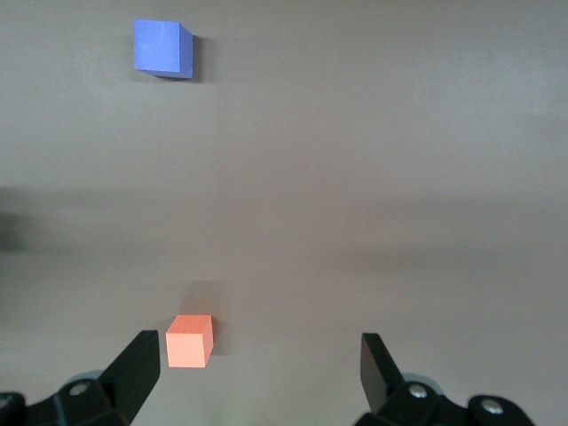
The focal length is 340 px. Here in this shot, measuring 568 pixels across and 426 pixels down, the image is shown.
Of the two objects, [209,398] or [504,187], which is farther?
[209,398]

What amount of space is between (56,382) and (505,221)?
850 millimetres

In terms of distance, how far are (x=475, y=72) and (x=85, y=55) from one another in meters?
0.572

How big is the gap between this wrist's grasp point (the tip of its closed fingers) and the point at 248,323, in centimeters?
46.3

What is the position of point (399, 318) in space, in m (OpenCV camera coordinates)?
(0.198, 0.181, 0.598)

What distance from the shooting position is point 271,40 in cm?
49.2

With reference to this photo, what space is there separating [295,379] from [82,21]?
674mm

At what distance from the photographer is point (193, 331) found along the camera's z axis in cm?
55.4

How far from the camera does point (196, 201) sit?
0.552 metres

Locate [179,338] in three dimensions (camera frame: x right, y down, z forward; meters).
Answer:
(-0.171, 0.199, 0.549)

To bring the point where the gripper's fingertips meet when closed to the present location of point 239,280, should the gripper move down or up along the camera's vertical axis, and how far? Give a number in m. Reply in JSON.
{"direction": "down", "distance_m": 0.053}

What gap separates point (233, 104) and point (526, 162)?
461 mm

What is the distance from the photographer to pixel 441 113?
513mm

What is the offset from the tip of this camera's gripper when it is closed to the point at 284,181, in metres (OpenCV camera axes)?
(0.008, -0.112, 0.378)

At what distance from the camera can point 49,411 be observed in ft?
0.333

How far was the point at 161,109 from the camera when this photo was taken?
1.699 ft

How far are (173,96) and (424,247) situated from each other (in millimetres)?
463

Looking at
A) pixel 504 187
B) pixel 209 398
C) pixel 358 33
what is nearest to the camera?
pixel 358 33

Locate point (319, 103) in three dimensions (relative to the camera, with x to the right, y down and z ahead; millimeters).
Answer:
(50, -166, 513)

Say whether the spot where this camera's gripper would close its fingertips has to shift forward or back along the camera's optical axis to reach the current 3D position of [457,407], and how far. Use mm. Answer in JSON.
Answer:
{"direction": "back", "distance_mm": 59}

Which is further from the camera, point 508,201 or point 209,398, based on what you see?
point 209,398

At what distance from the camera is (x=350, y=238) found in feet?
1.848

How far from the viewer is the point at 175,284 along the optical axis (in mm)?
589

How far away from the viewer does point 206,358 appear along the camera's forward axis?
1.865ft

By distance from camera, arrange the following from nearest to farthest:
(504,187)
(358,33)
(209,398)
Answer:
(358,33)
(504,187)
(209,398)

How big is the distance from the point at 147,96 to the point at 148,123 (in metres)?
0.040

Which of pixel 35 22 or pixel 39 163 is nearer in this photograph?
pixel 35 22
